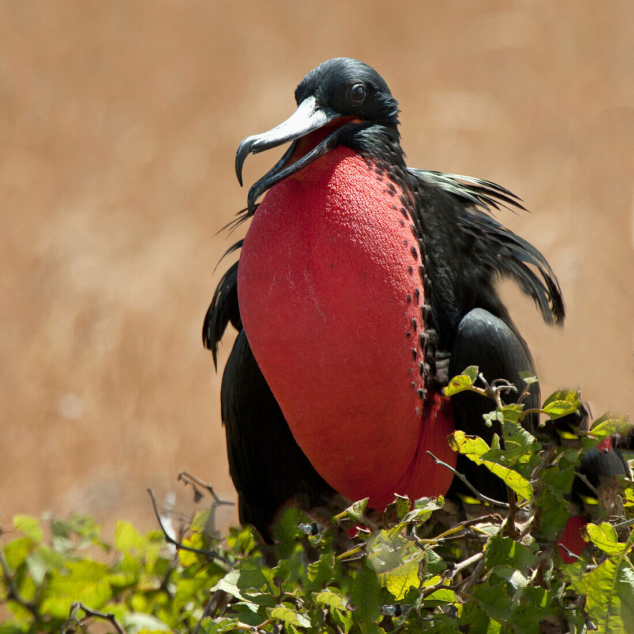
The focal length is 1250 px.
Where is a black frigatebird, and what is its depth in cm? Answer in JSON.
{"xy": [362, 309], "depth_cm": 96.9}
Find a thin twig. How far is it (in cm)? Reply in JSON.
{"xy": [182, 546], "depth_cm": 97.6}
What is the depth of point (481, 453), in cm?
82.7
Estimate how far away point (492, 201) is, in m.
1.180
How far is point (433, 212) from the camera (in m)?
1.097
